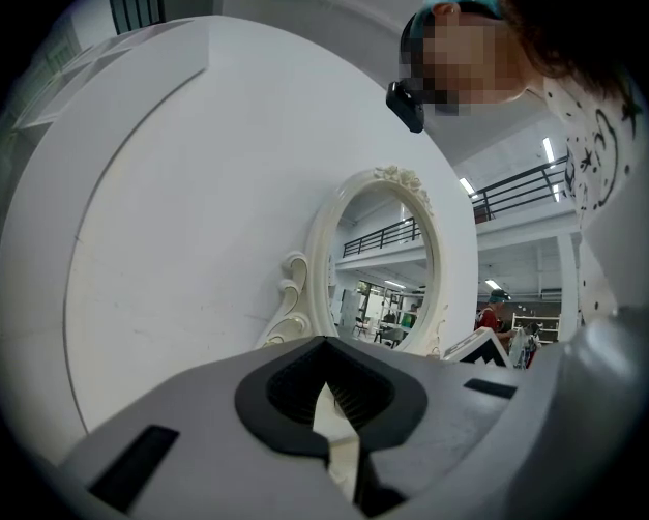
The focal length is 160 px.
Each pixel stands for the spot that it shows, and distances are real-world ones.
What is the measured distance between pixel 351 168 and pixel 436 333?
656 mm

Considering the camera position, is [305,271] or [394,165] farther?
[394,165]

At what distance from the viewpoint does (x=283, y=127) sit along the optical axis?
40.1 centimetres

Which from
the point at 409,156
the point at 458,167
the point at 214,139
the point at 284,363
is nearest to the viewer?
the point at 284,363

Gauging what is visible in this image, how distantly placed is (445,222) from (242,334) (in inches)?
35.90

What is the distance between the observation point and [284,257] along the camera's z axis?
1.202 feet

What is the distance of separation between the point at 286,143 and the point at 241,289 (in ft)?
1.40

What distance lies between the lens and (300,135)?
417 mm

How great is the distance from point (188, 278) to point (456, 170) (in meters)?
6.10

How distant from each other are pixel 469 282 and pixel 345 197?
34.94 inches

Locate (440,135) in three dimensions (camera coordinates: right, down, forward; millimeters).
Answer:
(3143, -3424, 2995)

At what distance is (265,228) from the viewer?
35.8 centimetres

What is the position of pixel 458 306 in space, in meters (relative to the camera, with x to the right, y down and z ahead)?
(0.653, 0.225, 0.610)

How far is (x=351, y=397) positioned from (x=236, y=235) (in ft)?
1.21

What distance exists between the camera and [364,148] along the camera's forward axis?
49.9cm

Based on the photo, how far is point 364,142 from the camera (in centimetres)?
50.5

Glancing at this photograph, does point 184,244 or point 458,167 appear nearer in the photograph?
point 184,244

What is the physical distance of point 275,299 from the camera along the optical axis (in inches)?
13.77

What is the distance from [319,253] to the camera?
0.34 meters

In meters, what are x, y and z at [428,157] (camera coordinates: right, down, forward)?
(0.589, -0.586, 0.704)

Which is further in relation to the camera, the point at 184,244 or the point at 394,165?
the point at 394,165

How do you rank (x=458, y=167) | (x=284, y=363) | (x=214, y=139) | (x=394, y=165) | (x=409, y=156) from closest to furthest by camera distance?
(x=284, y=363)
(x=214, y=139)
(x=394, y=165)
(x=409, y=156)
(x=458, y=167)

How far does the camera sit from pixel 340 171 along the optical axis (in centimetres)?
44.4
